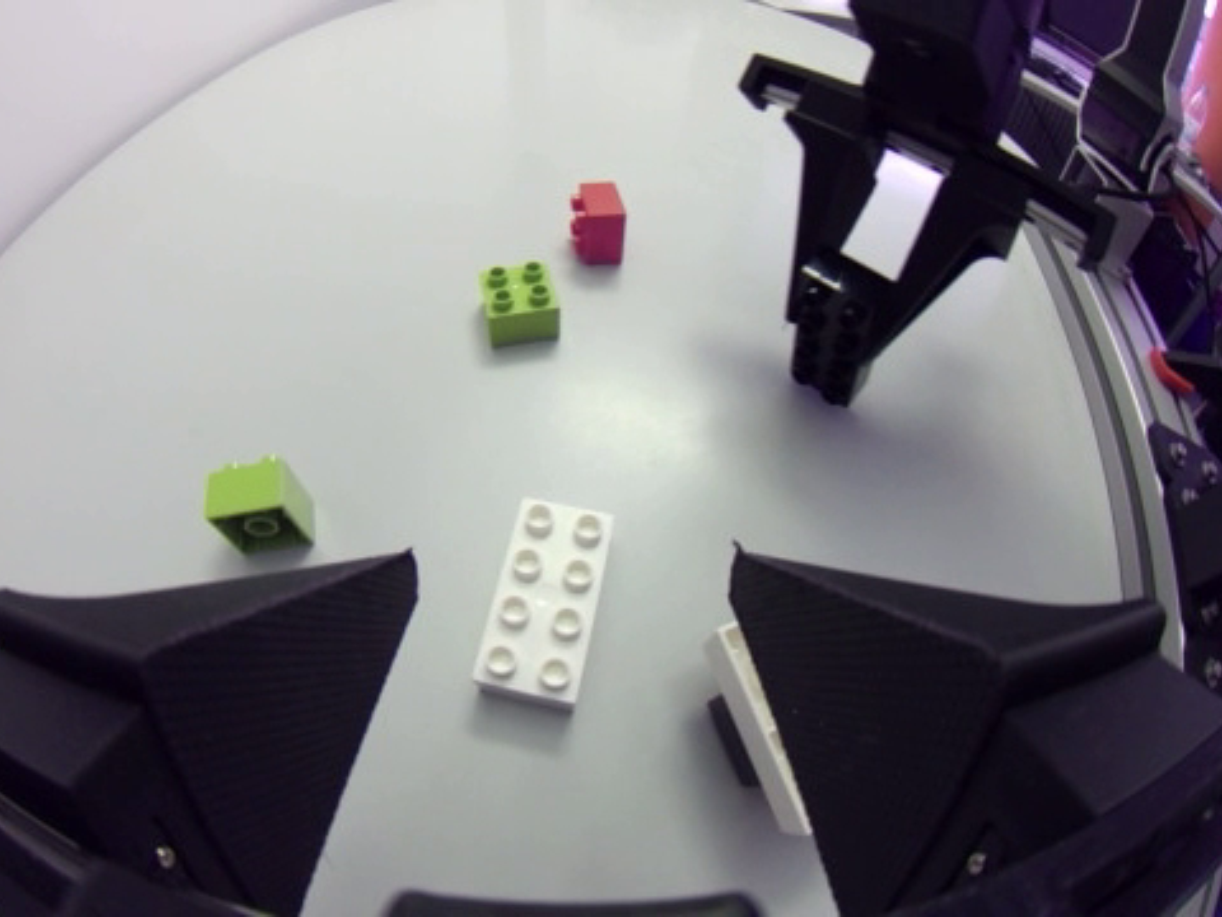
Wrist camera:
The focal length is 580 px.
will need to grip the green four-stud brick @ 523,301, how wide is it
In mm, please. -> 31
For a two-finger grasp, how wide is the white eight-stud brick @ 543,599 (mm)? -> 30
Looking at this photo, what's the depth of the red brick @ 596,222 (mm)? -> 269
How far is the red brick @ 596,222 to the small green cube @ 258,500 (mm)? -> 195
